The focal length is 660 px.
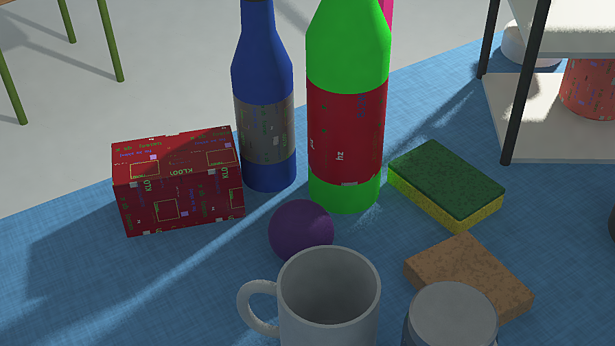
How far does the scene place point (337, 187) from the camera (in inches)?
25.71

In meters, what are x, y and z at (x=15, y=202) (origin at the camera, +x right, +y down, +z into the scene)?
(-0.881, 0.088, 1.989)

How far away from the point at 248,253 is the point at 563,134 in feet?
1.28

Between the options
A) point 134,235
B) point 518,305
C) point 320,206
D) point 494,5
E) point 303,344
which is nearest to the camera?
point 303,344

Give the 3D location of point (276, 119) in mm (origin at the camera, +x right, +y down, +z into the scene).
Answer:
(-30, -52, 641)

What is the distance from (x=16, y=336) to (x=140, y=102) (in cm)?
186.1

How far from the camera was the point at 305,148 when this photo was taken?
0.76 m

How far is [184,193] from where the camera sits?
25.03 inches

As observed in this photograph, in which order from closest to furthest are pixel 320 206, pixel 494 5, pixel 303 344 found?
pixel 303 344 < pixel 320 206 < pixel 494 5

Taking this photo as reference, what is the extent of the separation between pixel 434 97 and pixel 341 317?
0.36m

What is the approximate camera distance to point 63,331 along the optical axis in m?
0.58

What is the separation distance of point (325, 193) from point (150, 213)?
17.4cm

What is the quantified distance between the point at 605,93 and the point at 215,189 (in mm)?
450

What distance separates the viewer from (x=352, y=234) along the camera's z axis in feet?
2.15

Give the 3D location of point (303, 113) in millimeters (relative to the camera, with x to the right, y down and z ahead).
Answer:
(-5, -73, 806)

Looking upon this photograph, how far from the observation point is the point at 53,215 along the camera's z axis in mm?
683

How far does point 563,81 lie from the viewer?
2.588 ft

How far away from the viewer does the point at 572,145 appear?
0.74 m

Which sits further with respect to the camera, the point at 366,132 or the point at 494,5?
the point at 494,5

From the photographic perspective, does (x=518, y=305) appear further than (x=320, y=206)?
No

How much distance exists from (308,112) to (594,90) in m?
0.35

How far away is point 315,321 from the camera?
575 mm
